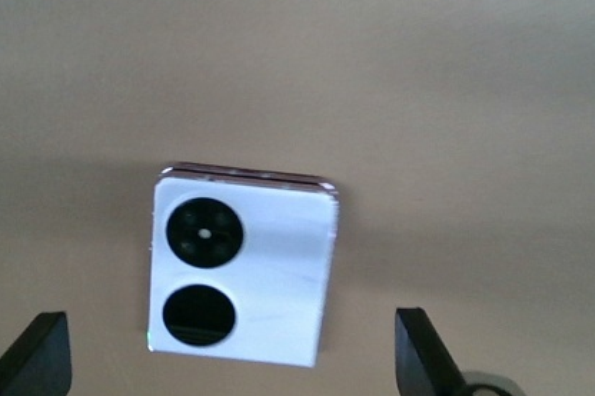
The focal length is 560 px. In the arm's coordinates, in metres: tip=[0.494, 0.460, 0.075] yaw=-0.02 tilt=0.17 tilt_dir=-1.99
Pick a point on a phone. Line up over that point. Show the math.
Phone: pixel (242, 266)
Spot straight below the gripper: (249, 231)
Offset right in the picture ~ -0.003 m
Offset up in the picture ~ -0.016 m
Picture right, in the arm's axes = (cos(yaw), sin(yaw)) = (cos(-0.02), sin(-0.02)) = (1.000, -0.020)
Picture up, in the arm's axes = (-sin(yaw), cos(yaw)) = (0.020, 1.000)
Move = offset right * picture right + offset up * picture up = -0.003 * (1.000, -0.020) + (-0.016) * (0.020, 1.000) = (-0.003, -0.016) m
Goal = tip + move = (0.494, 0.460) + (-0.003, -0.016) = (0.491, 0.444) m
Distance to move = sqrt((-0.003)**2 + (-0.016)**2) = 0.016 m
Lined up before the move (within 0.02 m)? 0.016 < 0.02, so yes
